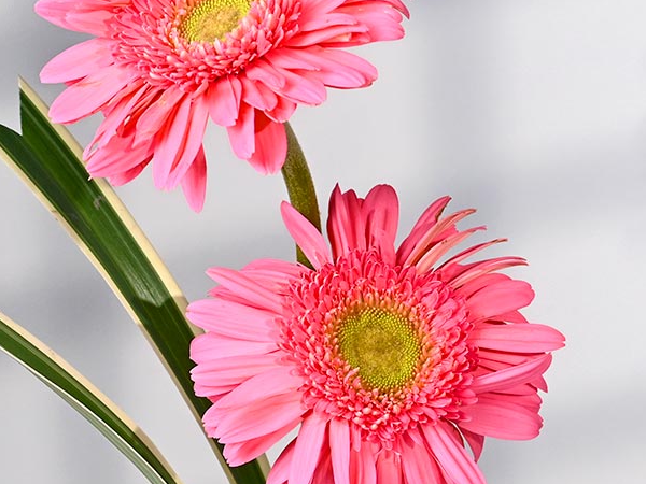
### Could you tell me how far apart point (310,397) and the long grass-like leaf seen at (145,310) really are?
8.8 cm

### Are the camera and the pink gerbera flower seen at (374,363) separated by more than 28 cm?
Yes

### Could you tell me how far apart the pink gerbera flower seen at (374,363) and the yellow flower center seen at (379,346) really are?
0.5 cm

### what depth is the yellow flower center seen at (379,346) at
52.8 cm

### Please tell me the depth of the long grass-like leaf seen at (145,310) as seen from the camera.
59.2 cm

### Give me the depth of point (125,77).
52.5 cm

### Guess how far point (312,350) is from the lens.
52.2 cm

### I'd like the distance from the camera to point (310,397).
52.2 cm

